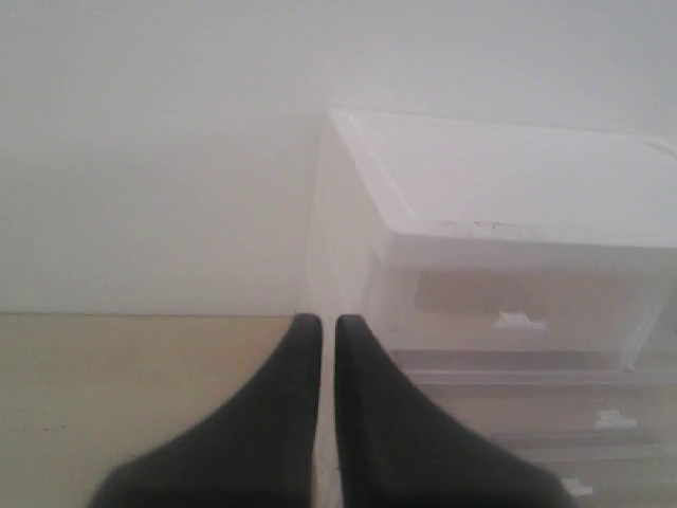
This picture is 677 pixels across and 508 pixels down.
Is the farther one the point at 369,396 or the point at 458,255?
the point at 458,255

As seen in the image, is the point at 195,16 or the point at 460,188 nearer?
the point at 460,188

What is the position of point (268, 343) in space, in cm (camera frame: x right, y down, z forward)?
(-7.1, 11.8, 54.4)

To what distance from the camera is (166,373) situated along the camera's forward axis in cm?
48.9

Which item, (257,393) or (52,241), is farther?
(52,241)

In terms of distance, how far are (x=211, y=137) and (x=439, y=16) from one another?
0.223m

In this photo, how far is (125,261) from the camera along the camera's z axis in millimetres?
508

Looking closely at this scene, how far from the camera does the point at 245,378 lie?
1.623ft

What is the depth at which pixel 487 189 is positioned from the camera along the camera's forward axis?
0.344 m

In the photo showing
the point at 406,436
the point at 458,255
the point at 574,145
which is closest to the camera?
the point at 406,436

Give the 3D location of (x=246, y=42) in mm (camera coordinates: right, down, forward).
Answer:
(-74, -156, 434)

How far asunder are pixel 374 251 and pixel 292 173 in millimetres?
224

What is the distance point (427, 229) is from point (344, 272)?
9.9 cm

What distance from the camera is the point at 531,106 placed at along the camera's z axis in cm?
49.8

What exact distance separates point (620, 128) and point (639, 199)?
0.196m

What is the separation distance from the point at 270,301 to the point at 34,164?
253 millimetres

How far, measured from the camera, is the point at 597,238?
0.296 meters

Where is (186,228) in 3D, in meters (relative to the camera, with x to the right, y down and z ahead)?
(-0.144, -0.002, 0.501)

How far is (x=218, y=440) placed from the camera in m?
0.065

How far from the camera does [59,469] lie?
38.7 centimetres

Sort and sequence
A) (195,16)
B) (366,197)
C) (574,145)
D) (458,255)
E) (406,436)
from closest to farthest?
(406,436)
(458,255)
(366,197)
(195,16)
(574,145)

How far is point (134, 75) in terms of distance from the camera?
43.2 centimetres

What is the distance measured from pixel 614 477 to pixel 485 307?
0.215 meters
